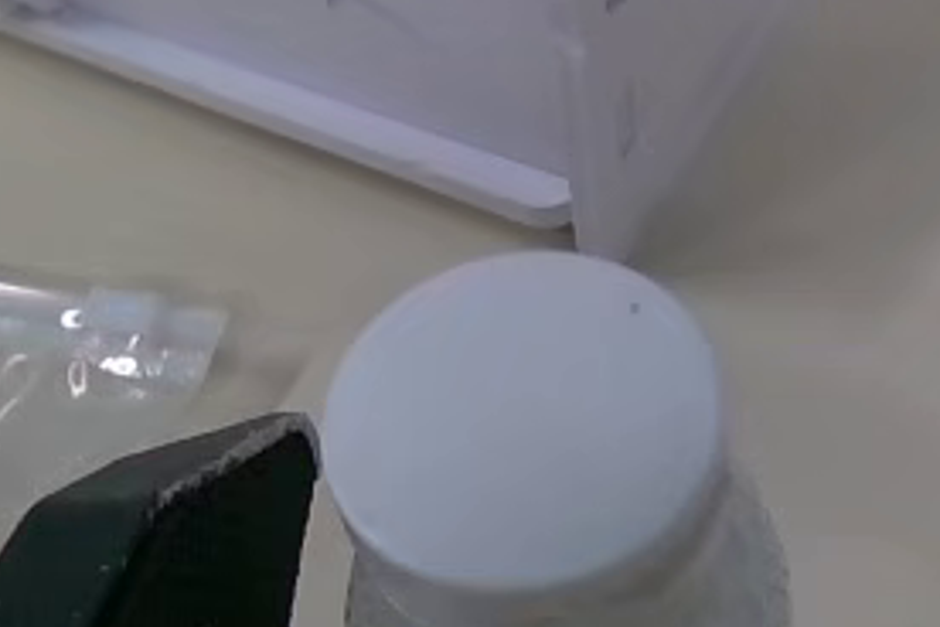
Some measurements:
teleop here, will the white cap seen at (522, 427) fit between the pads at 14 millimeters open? nope
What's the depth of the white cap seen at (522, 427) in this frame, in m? 0.088 meters
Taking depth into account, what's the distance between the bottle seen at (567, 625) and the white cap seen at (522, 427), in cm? 1.3 centimeters
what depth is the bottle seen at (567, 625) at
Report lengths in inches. 3.4 inches
